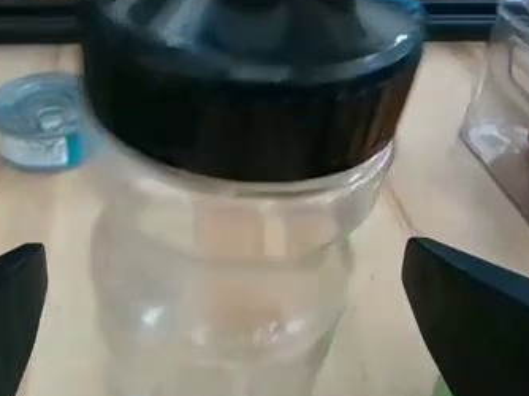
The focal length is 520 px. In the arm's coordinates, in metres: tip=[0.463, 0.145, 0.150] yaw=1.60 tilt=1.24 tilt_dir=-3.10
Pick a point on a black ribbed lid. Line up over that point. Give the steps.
Black ribbed lid: pixel (249, 64)
Where the gripper would land: (239, 268)
Error right in the image ≈ 0.000 m
Error up in the image ≈ 0.000 m
Image right, in the arm's axes = (cos(yaw), sin(yaw)) = (cos(1.60), sin(1.60)) = (-0.029, 1.000)
Image up, in the arm's axes = (-sin(yaw), cos(yaw)) = (-1.000, -0.029)
Move = error right × image right + error up × image up = 0.000 × (-0.029, 1.000) + 0.000 × (-1.000, -0.029) = (0.000, 0.000) m
New position = tip + move = (0.463, 0.145) + (0.000, 0.000) = (0.463, 0.145) m
Distance to move = √(0.000² + 0.000²) = 0.000 m
Lined up already (within 0.02 m)? 0.000 < 0.02, so yes
